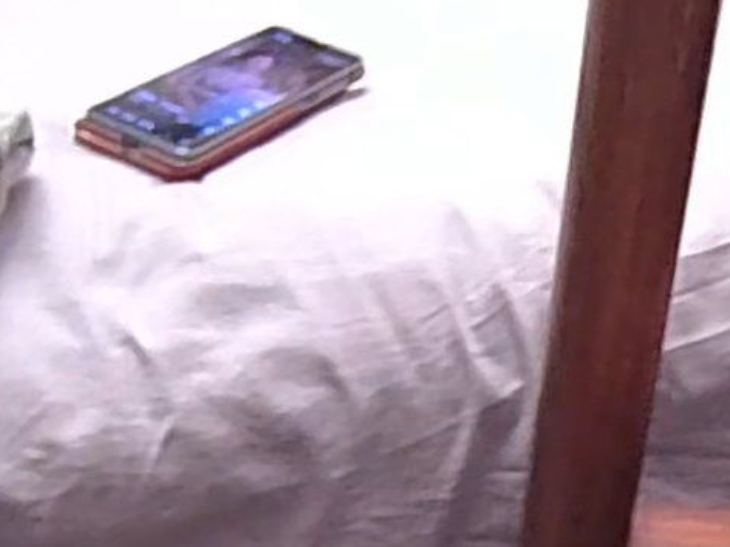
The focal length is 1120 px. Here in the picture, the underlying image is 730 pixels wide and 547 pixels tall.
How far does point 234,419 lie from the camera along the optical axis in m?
0.491

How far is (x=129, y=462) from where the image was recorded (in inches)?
18.67

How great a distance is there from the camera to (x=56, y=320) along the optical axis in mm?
491

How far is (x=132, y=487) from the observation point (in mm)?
478

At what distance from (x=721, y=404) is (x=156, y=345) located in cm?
27.7

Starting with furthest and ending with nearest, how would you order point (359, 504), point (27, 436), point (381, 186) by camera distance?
point (381, 186) > point (359, 504) > point (27, 436)

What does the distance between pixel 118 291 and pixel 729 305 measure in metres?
0.293

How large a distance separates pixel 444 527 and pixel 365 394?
0.247 ft

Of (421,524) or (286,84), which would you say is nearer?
(421,524)

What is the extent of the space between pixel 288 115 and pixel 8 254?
0.179m

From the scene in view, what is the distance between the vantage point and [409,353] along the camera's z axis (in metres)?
0.513

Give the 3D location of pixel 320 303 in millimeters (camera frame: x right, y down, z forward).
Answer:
(-20, 14, 512)

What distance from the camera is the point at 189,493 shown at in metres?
0.489

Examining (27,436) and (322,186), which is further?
(322,186)

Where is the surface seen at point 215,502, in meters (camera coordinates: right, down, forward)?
(-0.064, 0.099, 0.494)

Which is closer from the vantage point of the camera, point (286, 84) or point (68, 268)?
point (68, 268)

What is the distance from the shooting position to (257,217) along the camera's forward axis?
545mm

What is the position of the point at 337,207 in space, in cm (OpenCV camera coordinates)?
(-1.3, -3.3, 55.5)

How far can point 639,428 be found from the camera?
1.191ft

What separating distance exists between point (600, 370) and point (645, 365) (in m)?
0.015

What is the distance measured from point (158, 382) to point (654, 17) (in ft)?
0.938

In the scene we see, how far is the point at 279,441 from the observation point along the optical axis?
19.58 inches

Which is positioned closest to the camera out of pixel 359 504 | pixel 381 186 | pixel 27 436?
pixel 27 436
